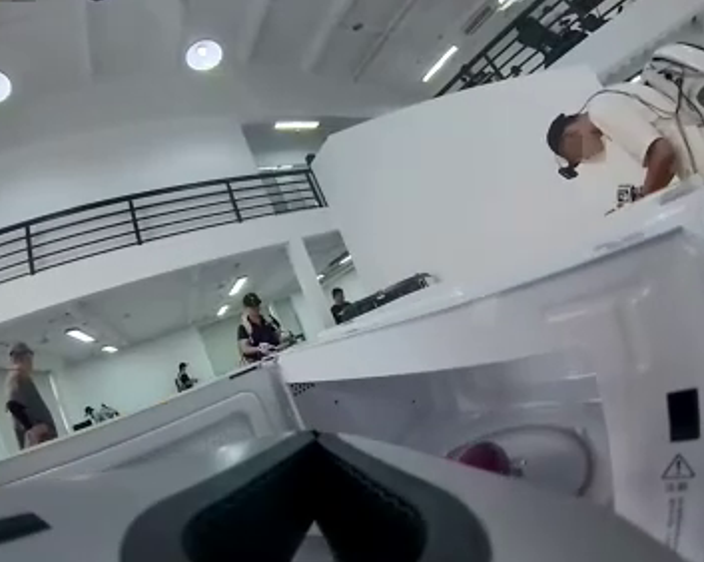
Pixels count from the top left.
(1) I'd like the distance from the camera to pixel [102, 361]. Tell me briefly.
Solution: I'd say 5.88 metres.
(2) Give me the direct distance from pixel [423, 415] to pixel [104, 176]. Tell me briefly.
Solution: 5.24 metres
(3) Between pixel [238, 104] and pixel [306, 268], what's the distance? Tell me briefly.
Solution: Around 3.40 metres, point to point.
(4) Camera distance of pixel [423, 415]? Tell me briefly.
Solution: Close to 0.42 metres.
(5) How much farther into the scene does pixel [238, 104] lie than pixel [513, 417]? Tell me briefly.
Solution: My estimate is 4.60 metres.
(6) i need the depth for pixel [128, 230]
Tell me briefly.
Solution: Approximately 3.61 metres.
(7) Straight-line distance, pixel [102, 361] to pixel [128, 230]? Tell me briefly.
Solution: roughly 4.63 metres
